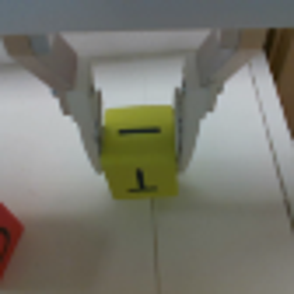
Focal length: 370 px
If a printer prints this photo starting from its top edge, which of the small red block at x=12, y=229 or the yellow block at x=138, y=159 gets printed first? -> The yellow block.
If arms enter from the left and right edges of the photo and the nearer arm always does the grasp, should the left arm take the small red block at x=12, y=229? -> Yes.
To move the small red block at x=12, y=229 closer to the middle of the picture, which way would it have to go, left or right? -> Right.
